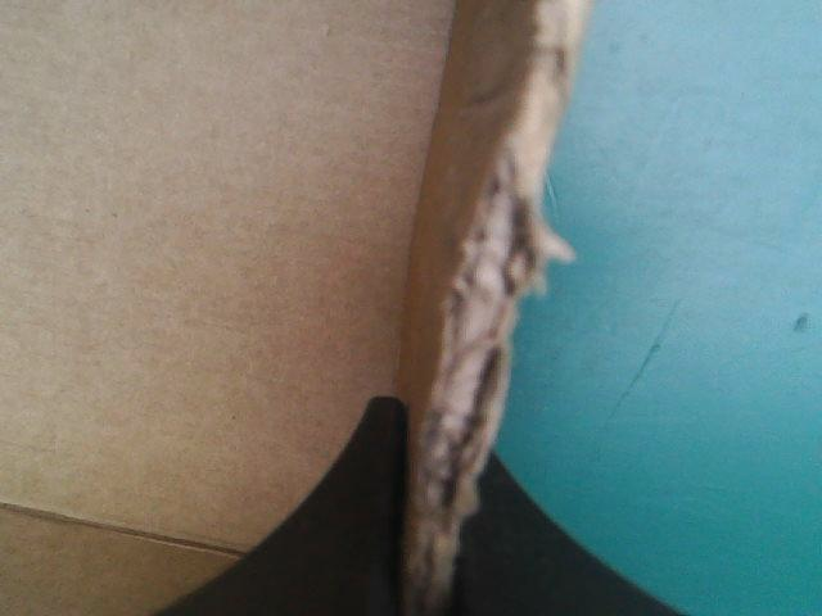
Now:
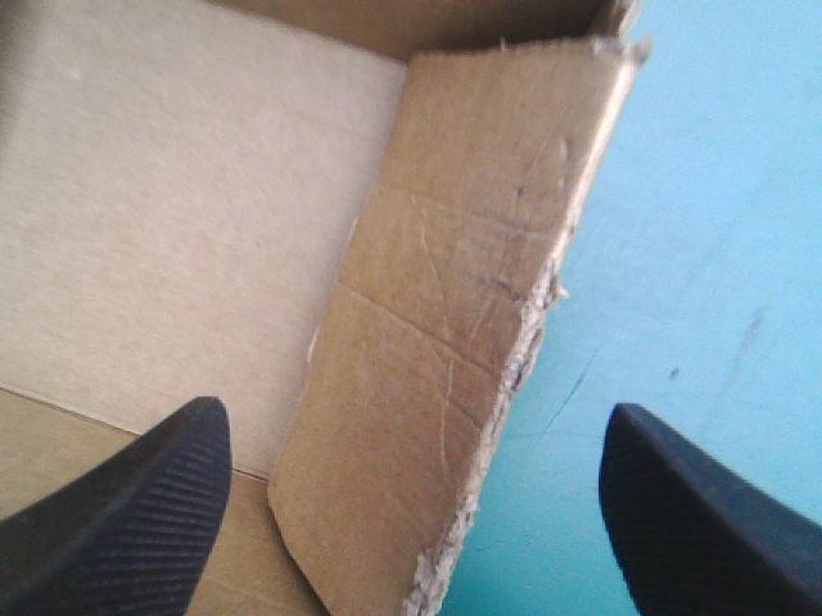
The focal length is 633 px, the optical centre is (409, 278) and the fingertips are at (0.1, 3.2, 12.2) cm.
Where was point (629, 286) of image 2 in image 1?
[724, 208]
